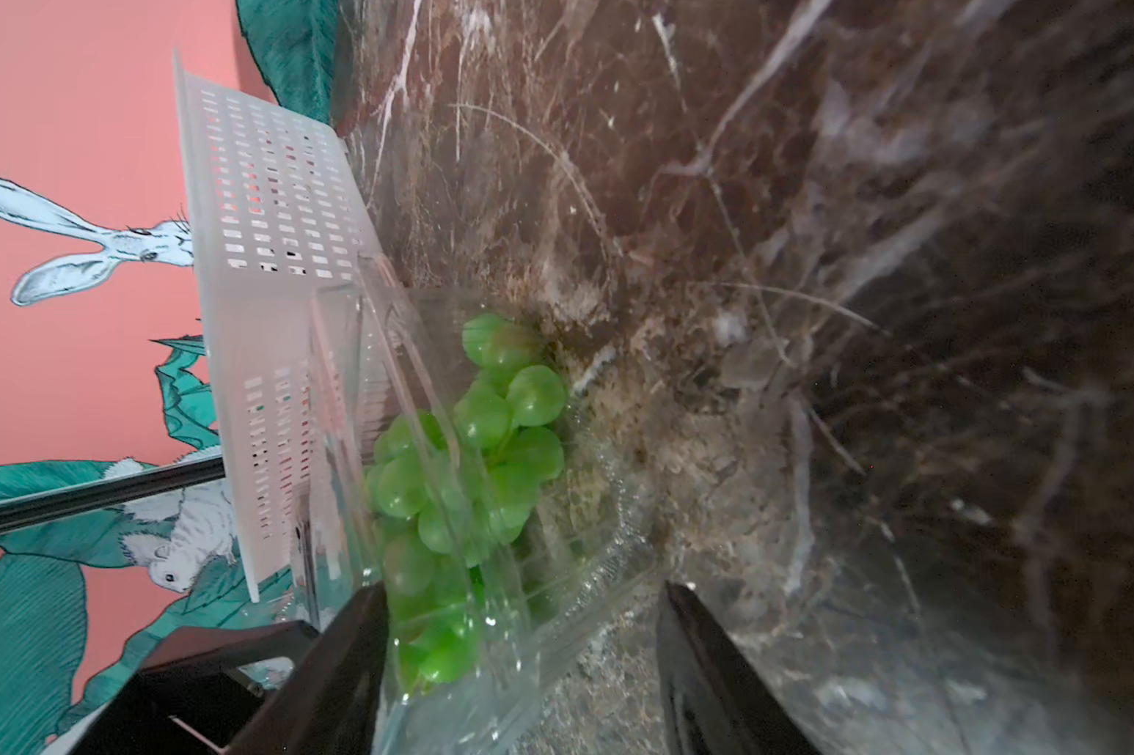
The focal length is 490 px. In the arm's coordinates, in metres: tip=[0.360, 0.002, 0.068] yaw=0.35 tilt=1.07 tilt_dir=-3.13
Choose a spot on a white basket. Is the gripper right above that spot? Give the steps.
White basket: pixel (281, 225)
Where the gripper would land: (716, 526)
Offset right in the image: about -0.240 m
Offset up in the image: about 0.072 m
Image right, in the arm's axes = (cos(yaw), sin(yaw)) = (cos(0.35), sin(0.35)) = (0.939, 0.343)
Image up, in the arm's axes = (-sin(yaw), cos(yaw)) = (-0.343, 0.939)
Move = offset right * image right + offset up * image up = -0.240 * (0.939, 0.343) + 0.072 * (-0.343, 0.939) = (-0.250, -0.015) m
Target = tip + move = (0.360, 0.002) + (-0.250, -0.015) = (0.110, -0.013) m
Distance to move = sqrt((-0.250)^2 + (-0.015)^2) = 0.250 m
Lined up (within 0.02 m)? 0.250 >= 0.02, so no
